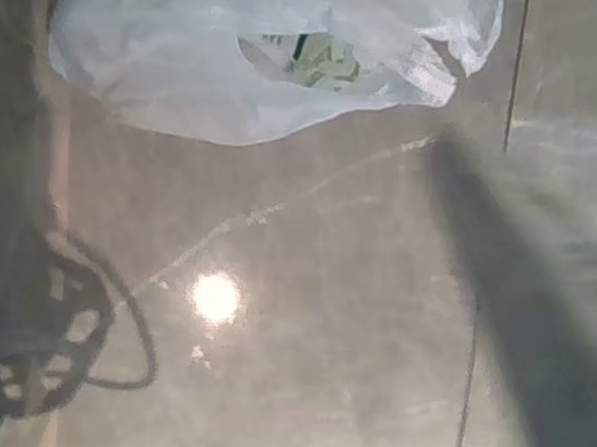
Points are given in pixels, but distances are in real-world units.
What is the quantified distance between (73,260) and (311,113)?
1.077ft

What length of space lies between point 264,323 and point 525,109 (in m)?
0.319

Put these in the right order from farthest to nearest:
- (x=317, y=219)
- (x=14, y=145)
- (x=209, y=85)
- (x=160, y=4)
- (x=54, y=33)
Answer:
(x=317, y=219)
(x=14, y=145)
(x=54, y=33)
(x=209, y=85)
(x=160, y=4)

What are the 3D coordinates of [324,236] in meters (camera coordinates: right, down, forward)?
(0.021, 0.012, 0.698)

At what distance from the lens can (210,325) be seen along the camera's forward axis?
69.1 cm

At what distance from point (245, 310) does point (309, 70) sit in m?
0.348

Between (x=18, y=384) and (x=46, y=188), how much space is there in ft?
0.661

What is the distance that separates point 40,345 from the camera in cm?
66.2

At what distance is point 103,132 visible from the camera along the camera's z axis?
0.635 meters

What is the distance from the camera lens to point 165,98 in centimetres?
49.7

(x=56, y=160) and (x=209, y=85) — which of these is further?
(x=56, y=160)

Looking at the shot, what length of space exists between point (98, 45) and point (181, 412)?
390mm

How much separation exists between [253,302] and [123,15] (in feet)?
1.133

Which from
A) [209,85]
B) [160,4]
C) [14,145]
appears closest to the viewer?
[160,4]

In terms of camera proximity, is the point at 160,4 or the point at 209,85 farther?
the point at 209,85

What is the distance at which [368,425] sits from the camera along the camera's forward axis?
2.442ft

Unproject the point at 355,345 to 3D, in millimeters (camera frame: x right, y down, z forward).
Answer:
(51, 119, 725)

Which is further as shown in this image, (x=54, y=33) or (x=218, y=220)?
(x=218, y=220)

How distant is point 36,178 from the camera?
2.067 feet

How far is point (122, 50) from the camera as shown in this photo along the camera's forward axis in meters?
0.447

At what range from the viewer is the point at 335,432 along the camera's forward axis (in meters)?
0.738

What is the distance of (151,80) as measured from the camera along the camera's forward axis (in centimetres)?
47.8

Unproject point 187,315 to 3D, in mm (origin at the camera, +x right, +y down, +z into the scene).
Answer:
(-110, 90, 684)
